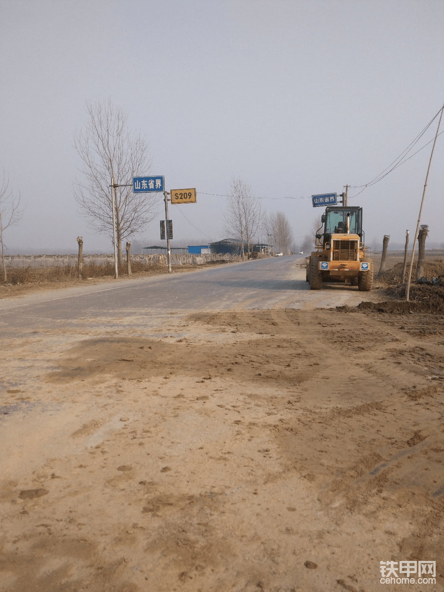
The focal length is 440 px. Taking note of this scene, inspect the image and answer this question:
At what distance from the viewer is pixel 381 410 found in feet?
14.8

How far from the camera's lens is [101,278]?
27031 mm

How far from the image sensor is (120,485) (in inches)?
120

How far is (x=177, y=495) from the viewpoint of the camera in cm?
291

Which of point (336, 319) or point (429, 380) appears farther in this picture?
point (336, 319)

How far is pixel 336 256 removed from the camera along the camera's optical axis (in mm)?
16703

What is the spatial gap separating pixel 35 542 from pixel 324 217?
17643mm

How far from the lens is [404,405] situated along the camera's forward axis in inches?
184

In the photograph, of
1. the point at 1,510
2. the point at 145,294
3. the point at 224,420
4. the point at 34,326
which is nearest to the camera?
the point at 1,510

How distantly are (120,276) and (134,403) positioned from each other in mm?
25121

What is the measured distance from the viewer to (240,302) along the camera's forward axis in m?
13.3

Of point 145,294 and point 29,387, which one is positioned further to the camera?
point 145,294

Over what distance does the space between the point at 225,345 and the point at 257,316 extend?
3.23 meters

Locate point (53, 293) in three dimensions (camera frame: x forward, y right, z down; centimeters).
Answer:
(1709, -648, -10)

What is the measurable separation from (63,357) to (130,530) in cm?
456

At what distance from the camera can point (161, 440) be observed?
3771mm

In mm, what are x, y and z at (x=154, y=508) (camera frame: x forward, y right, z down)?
(2777, -425, 1327)

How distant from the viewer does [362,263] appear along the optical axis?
16359 millimetres

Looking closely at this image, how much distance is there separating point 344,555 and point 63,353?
558cm

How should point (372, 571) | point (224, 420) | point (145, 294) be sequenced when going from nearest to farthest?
point (372, 571), point (224, 420), point (145, 294)

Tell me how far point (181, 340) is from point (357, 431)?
14.5 feet

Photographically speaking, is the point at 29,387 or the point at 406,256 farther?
the point at 406,256

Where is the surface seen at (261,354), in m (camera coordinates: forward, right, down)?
(6.90, 0.61, 0.91)
